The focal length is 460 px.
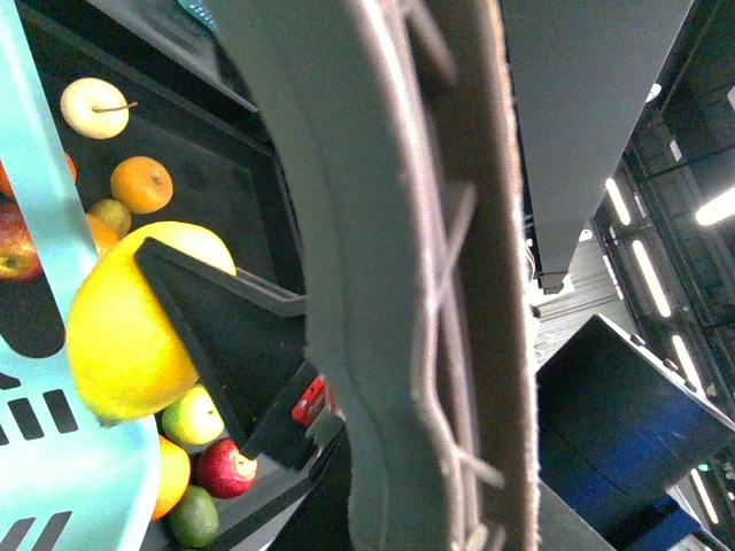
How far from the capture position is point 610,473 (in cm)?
15.7

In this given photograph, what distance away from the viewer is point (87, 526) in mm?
200

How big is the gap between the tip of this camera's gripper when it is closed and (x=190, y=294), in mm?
73

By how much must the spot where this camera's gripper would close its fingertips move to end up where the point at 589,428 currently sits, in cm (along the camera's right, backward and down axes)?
(7.0, -5.8, 3.1)

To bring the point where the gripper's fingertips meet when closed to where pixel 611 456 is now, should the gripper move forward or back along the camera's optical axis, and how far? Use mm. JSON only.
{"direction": "forward", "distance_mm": 55}

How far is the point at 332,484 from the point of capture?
6.6cm

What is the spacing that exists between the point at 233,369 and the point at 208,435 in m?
0.513

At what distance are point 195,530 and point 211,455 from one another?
0.291ft

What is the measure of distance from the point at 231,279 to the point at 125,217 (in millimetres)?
539

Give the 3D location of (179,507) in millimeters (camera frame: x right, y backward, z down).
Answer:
(-221, -538, 269)

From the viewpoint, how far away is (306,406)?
5.35 inches

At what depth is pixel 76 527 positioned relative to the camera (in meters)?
0.202

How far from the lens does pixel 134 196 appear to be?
612 millimetres

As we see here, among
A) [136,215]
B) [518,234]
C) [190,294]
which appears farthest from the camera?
[136,215]

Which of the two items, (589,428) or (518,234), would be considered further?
(589,428)

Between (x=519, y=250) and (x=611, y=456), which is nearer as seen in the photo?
(x=519, y=250)

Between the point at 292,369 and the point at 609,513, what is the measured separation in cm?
12.2

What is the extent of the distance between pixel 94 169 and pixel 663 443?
0.682 meters

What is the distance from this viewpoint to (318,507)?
0.202 feet

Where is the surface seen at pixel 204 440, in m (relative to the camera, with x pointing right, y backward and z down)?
(-0.209, -0.589, 0.206)

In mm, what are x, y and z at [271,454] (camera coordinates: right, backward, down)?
(-29, -140, 53)

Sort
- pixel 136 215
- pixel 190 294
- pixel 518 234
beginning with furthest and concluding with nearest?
1. pixel 136 215
2. pixel 190 294
3. pixel 518 234

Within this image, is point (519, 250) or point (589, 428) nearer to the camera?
point (519, 250)

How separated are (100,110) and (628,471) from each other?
0.672m

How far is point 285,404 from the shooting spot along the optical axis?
5.31 inches

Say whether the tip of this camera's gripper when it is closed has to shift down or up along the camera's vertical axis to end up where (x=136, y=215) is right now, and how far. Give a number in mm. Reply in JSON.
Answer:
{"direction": "up", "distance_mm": 115}

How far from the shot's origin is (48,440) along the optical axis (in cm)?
21.4
